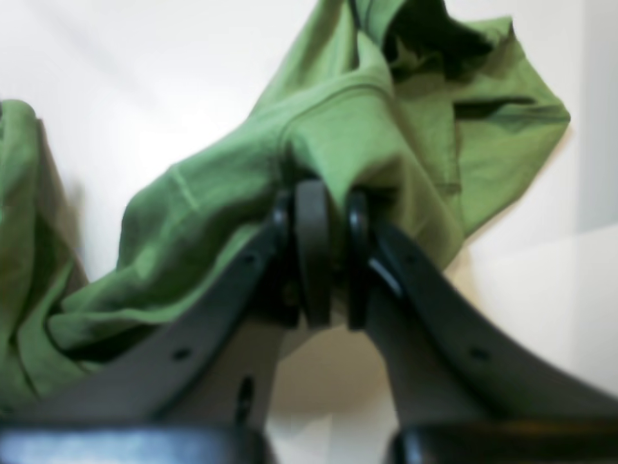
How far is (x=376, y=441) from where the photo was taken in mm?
200

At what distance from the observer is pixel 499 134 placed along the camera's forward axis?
0.760 ft

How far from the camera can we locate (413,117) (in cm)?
22.5

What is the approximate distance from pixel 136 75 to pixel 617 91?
1.230 feet

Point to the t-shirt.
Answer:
(333, 129)

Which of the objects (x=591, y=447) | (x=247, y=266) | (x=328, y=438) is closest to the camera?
(x=591, y=447)

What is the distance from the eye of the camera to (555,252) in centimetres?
22.8

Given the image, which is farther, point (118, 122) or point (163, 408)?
point (118, 122)

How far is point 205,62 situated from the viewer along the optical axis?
27.6 centimetres

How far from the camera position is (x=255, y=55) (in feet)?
0.91

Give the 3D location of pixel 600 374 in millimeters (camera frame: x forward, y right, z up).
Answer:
(205, 181, -88)

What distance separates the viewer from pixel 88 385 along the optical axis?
0.175 feet

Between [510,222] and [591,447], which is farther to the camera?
[510,222]

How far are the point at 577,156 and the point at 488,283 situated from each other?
123 millimetres

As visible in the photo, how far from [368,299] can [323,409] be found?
139 mm

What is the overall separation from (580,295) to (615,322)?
0.03 metres

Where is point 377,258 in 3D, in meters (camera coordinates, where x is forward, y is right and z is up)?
(0.088, 0.017, -0.007)

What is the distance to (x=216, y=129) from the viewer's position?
0.855 feet
